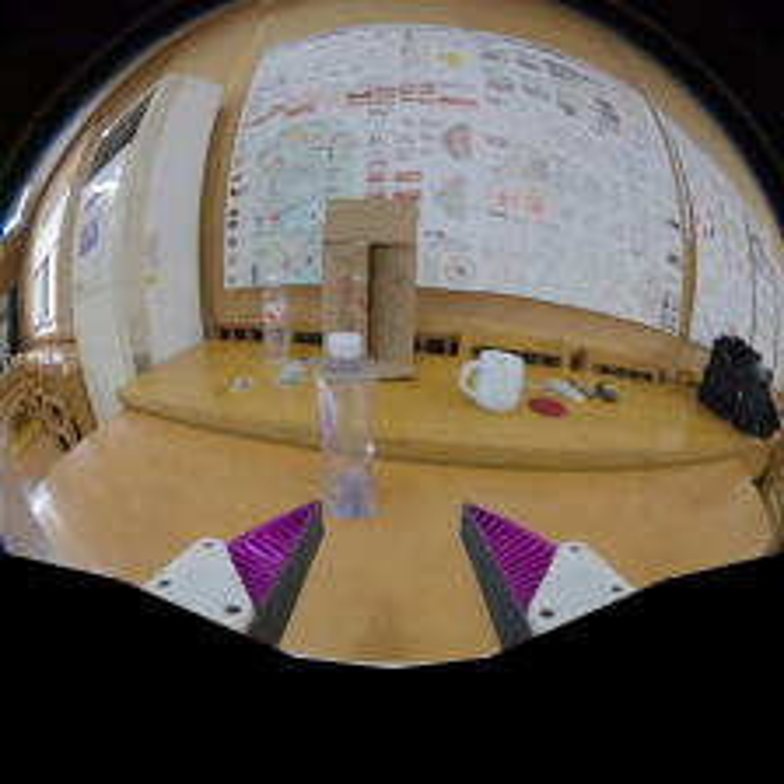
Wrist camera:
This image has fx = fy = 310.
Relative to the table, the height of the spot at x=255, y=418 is 4.5 cm.
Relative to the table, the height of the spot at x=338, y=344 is 22.4 cm.
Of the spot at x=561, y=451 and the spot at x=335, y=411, the spot at x=335, y=411 is higher.
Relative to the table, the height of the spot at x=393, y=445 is 2.7 cm.
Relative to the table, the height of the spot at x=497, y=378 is 11.8 cm.
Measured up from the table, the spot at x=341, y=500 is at 3.2 cm.
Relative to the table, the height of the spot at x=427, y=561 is 0.0 cm.
